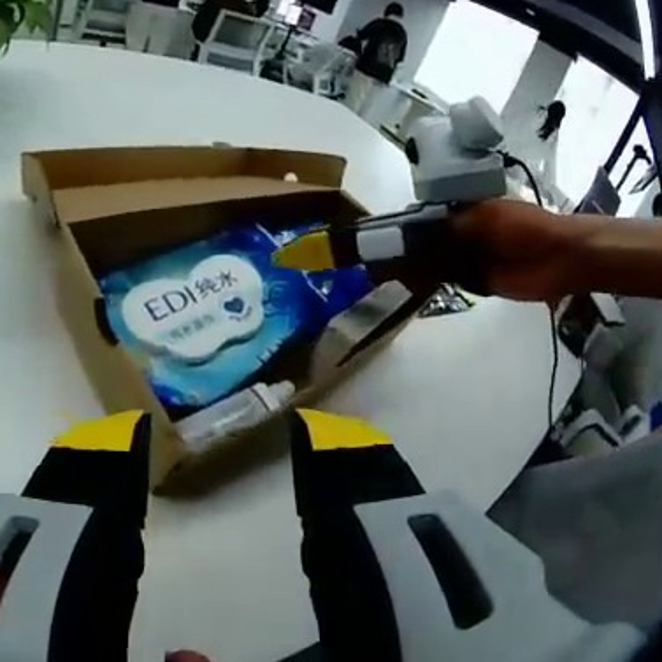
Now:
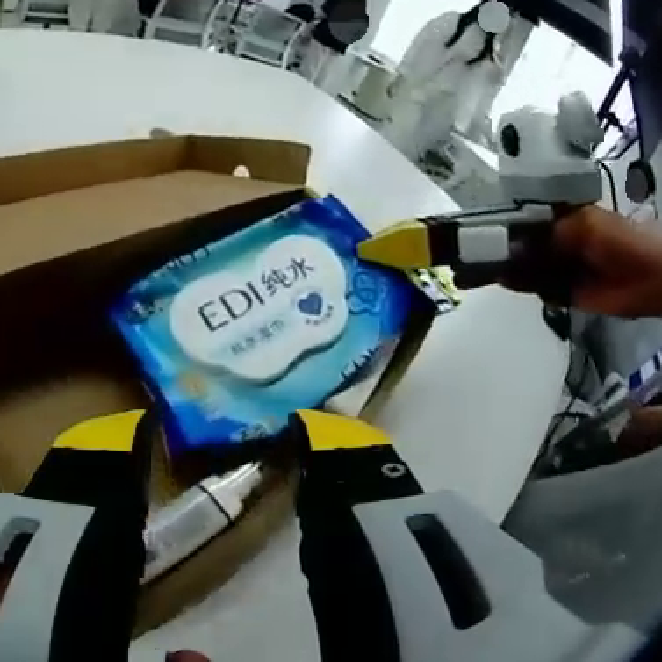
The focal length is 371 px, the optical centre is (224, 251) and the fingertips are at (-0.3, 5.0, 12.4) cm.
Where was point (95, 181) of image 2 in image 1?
[172, 175]
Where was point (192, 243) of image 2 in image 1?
[248, 222]
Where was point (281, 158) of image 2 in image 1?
[323, 168]
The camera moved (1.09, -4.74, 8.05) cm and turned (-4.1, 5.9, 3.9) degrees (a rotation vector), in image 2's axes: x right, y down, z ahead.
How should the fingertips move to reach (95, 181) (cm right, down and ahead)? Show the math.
Same point in image 1: (172, 175)
Lens distortion: too large to triangulate
Estimated depth ≈ 33.3 cm
Right of the camera ≈ -12.3 cm
Down from the camera ≈ -6.6 cm
Offset = (right, down, depth) − fingertips = (-12.3, -6.6, 33.3) − (-0.3, 5.0, 12.4) = (-12.0, -11.6, 20.9) cm
If I closed now, would that point be between the fingertips? no
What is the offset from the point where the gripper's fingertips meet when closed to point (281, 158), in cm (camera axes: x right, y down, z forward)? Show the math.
Same point in image 1: (323, 168)
Lens distortion: too large to triangulate
Estimated depth ≈ 32.7 cm
Right of the camera ≈ 5.2 cm
Down from the camera ≈ -8.4 cm
Offset = (right, down, depth) − fingertips = (5.2, -8.4, 32.7) − (-0.3, 5.0, 12.4) = (5.5, -13.4, 20.3) cm
If I closed now, would that point be between the fingertips? no
